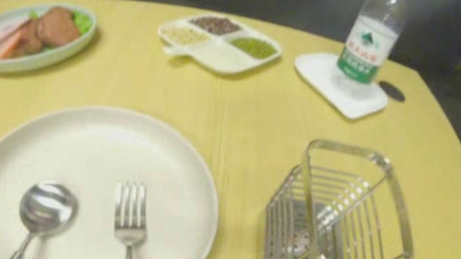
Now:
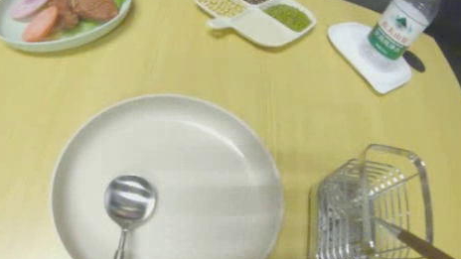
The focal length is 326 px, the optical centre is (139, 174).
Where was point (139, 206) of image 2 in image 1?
[53, 213]
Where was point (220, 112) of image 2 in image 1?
[157, 124]
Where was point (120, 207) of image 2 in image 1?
[33, 212]
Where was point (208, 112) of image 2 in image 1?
[145, 124]
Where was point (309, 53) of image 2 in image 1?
[272, 80]
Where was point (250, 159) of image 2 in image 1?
[185, 170]
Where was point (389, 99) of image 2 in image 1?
[362, 126]
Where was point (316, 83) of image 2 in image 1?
[275, 106]
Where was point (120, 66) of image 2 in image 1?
[71, 86]
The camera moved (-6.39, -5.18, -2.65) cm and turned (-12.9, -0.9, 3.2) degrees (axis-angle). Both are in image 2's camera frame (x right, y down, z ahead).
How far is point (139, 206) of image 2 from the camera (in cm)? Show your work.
Same point in image 1: (53, 213)
Lens distortion: too large to triangulate
Depth: about 28.5 cm
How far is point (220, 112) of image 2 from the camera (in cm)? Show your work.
Same point in image 1: (157, 124)
Lens distortion: too large to triangulate
Depth: about 31.3 cm
